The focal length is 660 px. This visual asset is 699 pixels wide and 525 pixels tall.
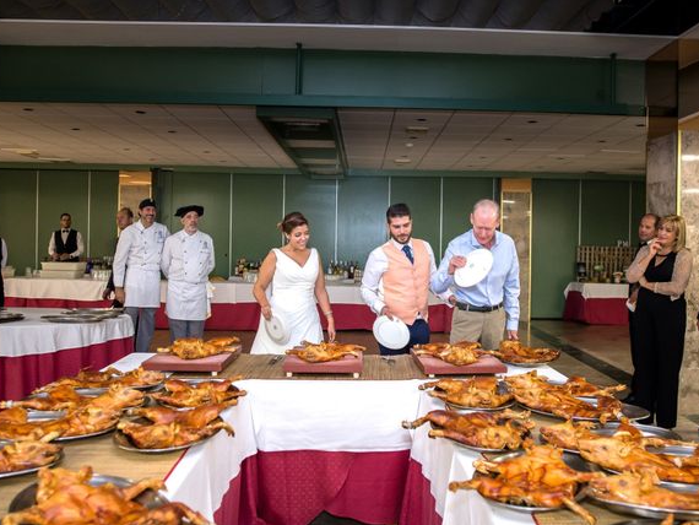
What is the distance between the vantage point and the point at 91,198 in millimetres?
12359

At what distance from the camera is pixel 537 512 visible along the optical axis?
1.38 m

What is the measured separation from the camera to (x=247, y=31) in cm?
532

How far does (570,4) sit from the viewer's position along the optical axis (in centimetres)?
466

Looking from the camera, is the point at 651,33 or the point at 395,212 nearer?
the point at 395,212

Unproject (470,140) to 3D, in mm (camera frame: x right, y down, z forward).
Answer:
(1506, -1522, 8333)

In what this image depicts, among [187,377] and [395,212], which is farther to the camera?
[395,212]

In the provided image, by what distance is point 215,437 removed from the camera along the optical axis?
1961mm

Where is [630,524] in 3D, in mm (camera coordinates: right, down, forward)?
(550, 512, 1300)

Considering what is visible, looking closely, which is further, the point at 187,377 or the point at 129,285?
the point at 129,285

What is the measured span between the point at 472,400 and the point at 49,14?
457 centimetres

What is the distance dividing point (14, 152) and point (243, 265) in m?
4.08

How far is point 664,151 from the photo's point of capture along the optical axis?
5.47 meters

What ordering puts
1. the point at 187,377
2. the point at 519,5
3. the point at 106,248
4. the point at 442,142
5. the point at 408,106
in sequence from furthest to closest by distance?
the point at 106,248 → the point at 442,142 → the point at 408,106 → the point at 519,5 → the point at 187,377

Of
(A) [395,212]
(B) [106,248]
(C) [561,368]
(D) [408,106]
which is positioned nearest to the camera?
(A) [395,212]

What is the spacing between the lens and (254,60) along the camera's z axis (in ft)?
18.8

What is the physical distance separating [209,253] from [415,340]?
2219 mm

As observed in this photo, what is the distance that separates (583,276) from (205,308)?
28.5 ft

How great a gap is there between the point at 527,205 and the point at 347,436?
10.3 m

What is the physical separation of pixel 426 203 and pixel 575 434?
1090 centimetres

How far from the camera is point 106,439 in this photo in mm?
1844

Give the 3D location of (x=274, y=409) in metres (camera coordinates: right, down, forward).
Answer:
(-0.31, 0.59, 2.66)

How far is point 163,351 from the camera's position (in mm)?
2891
